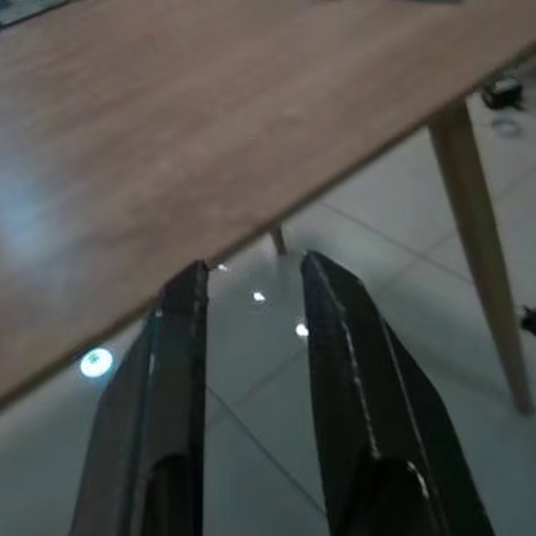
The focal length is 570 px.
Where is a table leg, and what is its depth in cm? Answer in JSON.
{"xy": [477, 247], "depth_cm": 64.8}
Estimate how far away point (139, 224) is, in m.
0.342
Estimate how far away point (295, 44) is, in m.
0.500
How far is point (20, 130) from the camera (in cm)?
49.0
